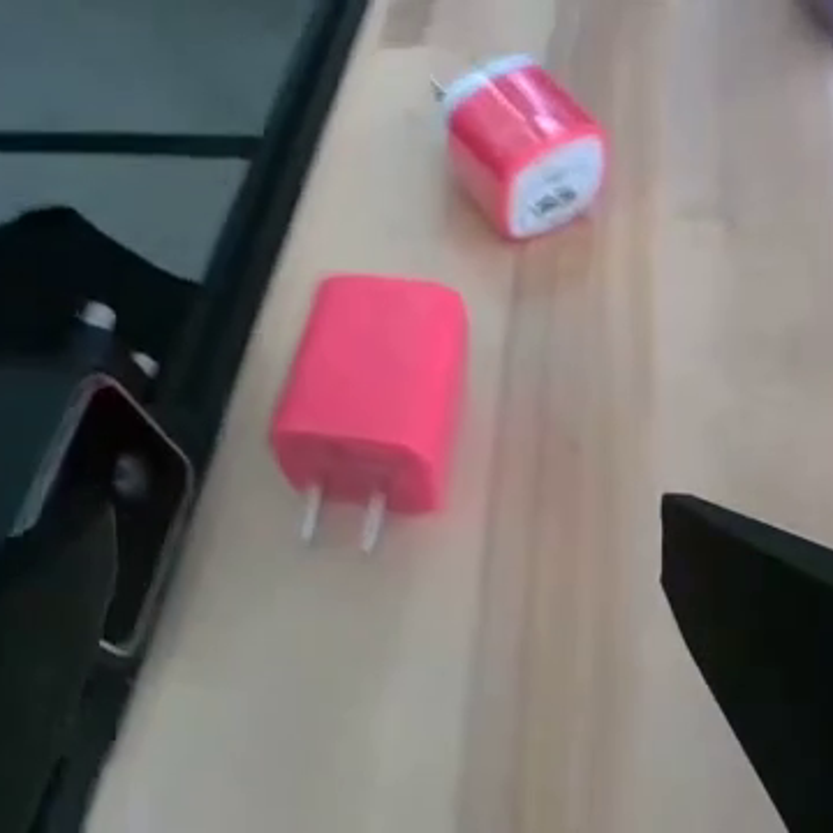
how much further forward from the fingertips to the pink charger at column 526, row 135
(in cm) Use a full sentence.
The approach-axis offset between the TCP and the pink charger at column 526, row 135 is 9.1 cm.

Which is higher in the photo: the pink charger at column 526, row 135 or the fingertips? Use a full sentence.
The pink charger at column 526, row 135 is higher in the photo.

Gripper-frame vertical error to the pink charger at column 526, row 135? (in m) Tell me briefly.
It's 0.054 m up in the gripper's frame.

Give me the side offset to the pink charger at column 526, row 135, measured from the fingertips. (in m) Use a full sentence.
The left/right gap between the gripper fingers and the pink charger at column 526, row 135 measures 0.034 m to the right.

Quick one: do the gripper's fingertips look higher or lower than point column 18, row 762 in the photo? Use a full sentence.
In the photo, the gripper's fingertips appear higher than point column 18, row 762.

